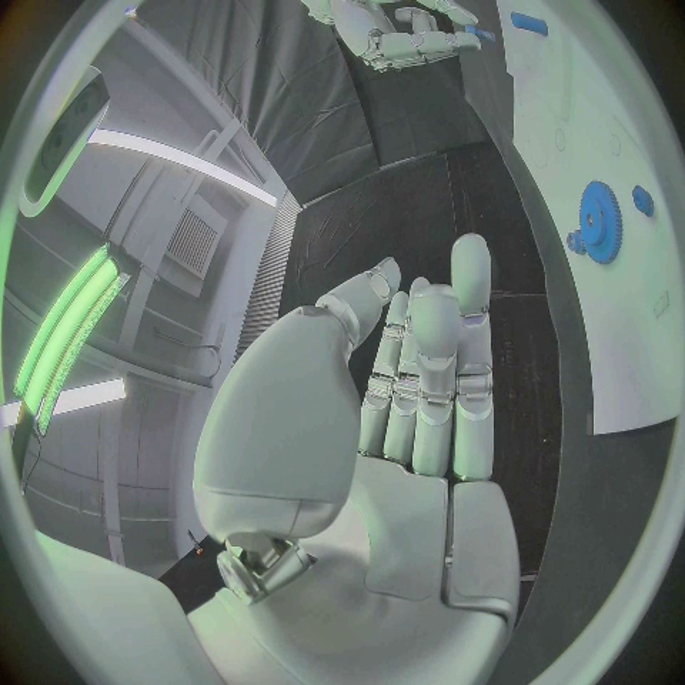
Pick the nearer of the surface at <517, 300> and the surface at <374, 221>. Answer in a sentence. The surface at <517, 300> and the surface at <374, 221> differ in depth, and the closer of them is the surface at <517, 300>.
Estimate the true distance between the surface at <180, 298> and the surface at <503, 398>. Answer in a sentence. Measured in 3D, the distance from the surface at <180, 298> to the surface at <503, 398> is 211.3 cm.
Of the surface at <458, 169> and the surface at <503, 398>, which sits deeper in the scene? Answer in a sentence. Comparing how far the surface at <458, 169> and the surface at <503, 398> are from the camera, the farther is the surface at <458, 169>.
